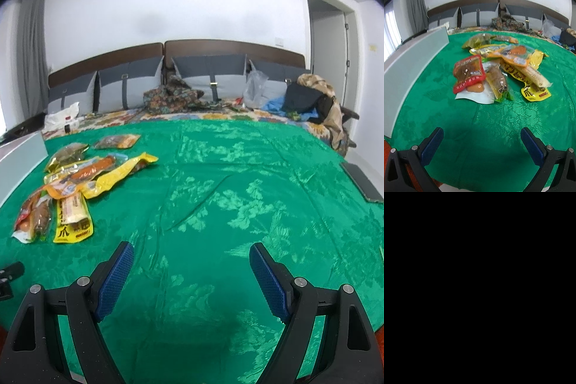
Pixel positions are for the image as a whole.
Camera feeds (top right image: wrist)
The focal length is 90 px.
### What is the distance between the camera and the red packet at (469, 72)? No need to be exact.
18 cm

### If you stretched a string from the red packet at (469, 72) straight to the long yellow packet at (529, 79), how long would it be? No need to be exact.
12 cm

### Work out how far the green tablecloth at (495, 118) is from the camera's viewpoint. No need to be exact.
14 cm

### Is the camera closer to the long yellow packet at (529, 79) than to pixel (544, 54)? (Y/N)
Y

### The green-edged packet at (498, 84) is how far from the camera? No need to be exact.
16 cm

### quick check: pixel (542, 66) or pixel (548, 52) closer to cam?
Pixel (542, 66)

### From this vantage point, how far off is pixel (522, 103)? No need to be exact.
15 cm

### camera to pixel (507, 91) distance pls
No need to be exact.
16 cm

